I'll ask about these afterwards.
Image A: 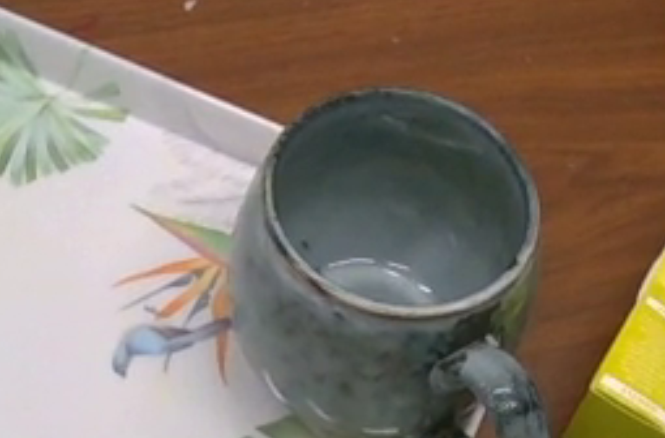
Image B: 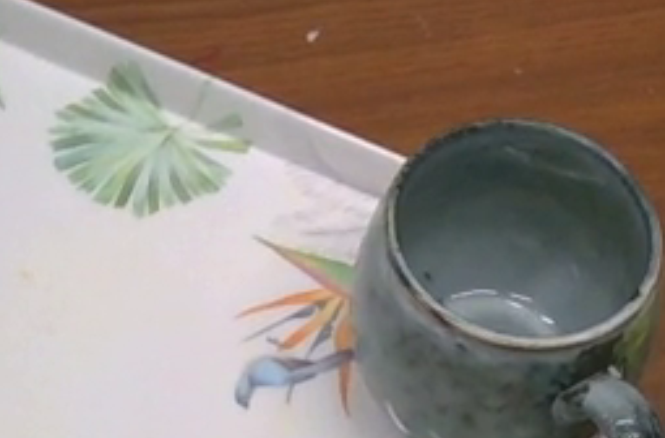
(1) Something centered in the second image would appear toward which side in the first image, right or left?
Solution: left
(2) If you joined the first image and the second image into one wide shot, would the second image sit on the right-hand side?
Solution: no
